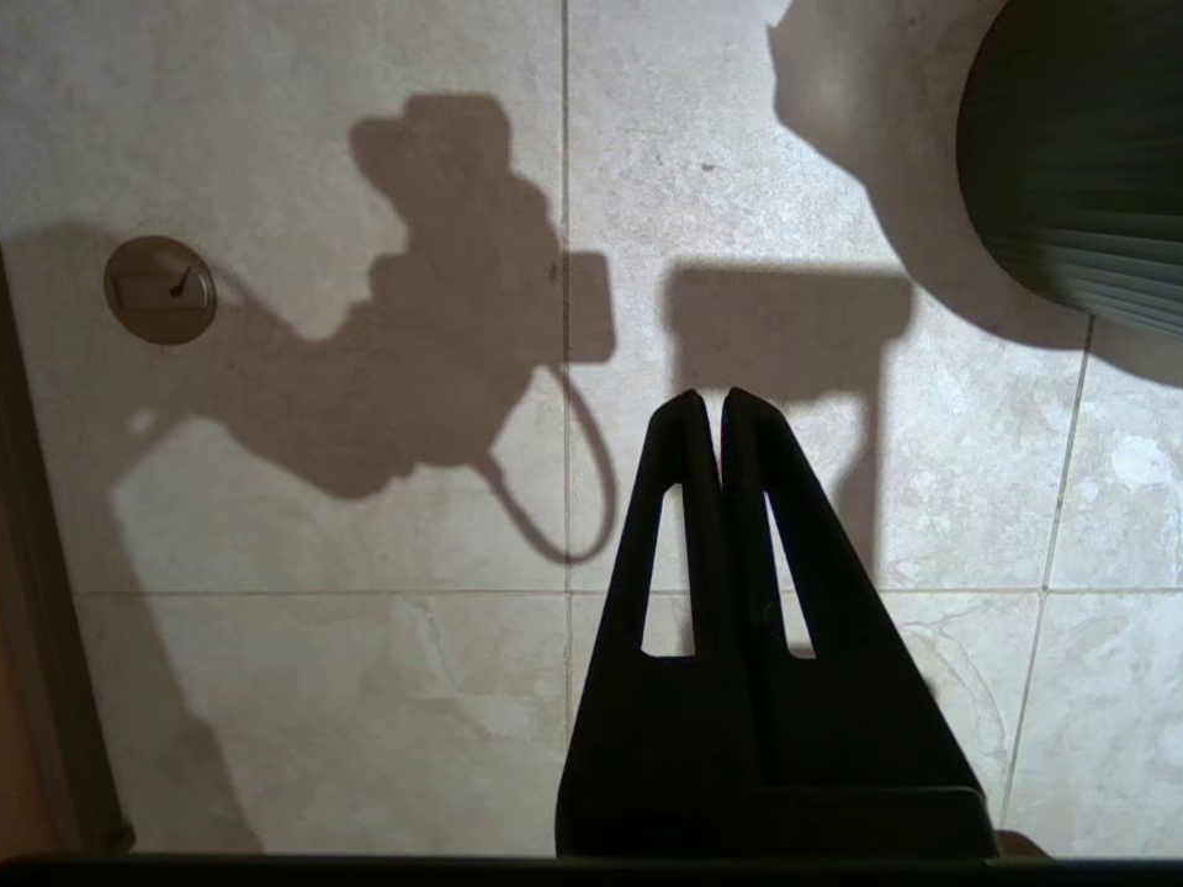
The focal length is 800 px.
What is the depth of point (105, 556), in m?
0.48
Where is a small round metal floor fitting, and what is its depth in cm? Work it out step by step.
Pixel: (157, 272)
Opposite edges: (105, 290), (215, 290)
Size in pixels = 215 - 105 = 110 px
Real size: about 5.9 cm
Distance = focal length * real size / size in pixels = 800 * 5.9 / 110 = 42.9 cm
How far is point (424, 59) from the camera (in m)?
0.41
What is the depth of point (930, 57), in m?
0.42
